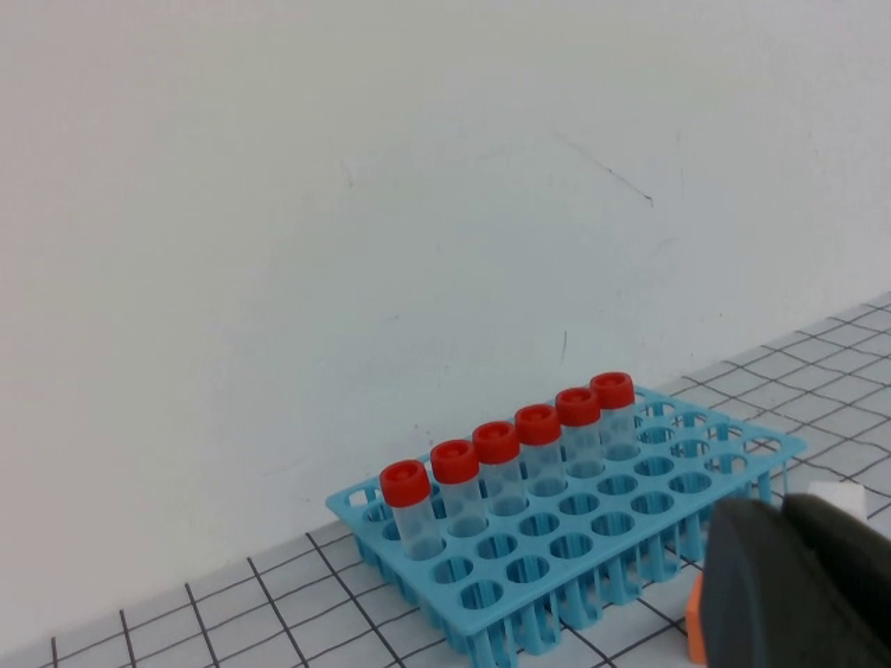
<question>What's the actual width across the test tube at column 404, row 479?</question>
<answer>0.9in.</answer>
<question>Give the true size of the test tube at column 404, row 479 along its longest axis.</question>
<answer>2.5in.</answer>
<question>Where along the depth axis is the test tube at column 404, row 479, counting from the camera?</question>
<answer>20.2in.</answer>
